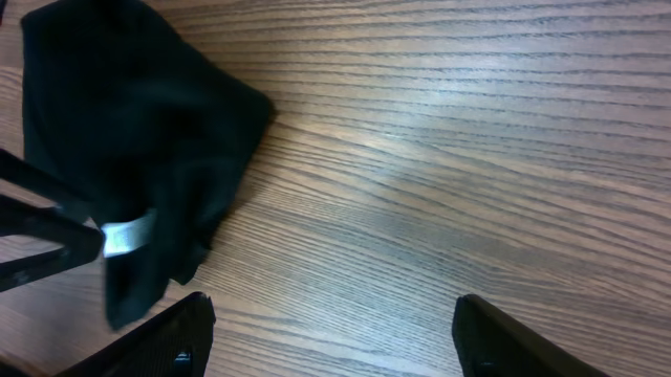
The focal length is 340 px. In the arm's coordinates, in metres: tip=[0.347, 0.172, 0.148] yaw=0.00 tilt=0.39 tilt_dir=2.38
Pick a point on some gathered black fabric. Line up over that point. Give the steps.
Gathered black fabric: at (145, 124)
Going straight down, the gripper lands at: (396, 202)
Error right in the image ≈ -0.179 m
Error up in the image ≈ 0.055 m
Image right, in the arm's axes = (cos(yaw), sin(yaw)) = (cos(0.00), sin(0.00)) = (1.000, 0.000)
Image up, in the arm's axes = (-sin(yaw), cos(yaw)) = (0.000, 1.000)
Move = error right × image right + error up × image up = -0.179 × (1.000, 0.000) + 0.055 × (0.000, 1.000) = (-0.179, 0.055) m
New position = tip + move = (0.347, 0.172) + (-0.179, 0.055) = (0.168, 0.227) m
Length of the move = √((-0.179)² + 0.055²) = 0.187 m
Lined up before the move (within 0.02 m)? 0.187 ≥ 0.02, so no
